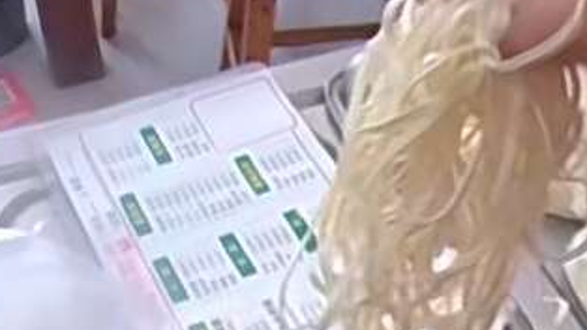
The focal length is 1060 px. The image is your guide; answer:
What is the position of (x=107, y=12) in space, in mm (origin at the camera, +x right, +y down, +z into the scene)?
(-420, -344, 2402)

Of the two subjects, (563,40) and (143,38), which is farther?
(143,38)

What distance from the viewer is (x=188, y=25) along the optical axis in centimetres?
249.3

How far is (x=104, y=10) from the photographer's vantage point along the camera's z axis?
2396 mm

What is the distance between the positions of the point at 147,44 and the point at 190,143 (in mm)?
1594

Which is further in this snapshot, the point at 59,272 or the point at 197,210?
the point at 197,210

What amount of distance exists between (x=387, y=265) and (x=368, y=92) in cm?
5.5

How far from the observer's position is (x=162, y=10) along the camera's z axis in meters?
2.48

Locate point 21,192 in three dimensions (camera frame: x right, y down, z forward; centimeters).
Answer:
(-23.3, 2.3, 90.0)

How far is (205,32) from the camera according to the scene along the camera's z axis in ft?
8.20

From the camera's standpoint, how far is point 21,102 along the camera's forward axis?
226.1 centimetres

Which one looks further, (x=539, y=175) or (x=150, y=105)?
(x=150, y=105)

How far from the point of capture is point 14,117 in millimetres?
2254

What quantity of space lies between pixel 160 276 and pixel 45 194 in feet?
0.53

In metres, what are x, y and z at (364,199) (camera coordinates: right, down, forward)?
(0.022, 0.011, 0.326)

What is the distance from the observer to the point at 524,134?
31.2cm

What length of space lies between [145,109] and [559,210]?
0.38 metres

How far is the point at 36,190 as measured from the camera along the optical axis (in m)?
0.91

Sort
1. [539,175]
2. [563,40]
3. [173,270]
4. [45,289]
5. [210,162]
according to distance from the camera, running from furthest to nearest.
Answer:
[210,162], [173,270], [45,289], [539,175], [563,40]

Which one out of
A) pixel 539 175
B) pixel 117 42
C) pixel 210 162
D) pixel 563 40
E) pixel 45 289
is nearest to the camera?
pixel 563 40

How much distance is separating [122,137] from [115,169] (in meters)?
0.04

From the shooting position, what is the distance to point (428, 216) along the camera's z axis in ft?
1.07

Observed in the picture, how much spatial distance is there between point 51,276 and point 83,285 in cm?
2.1
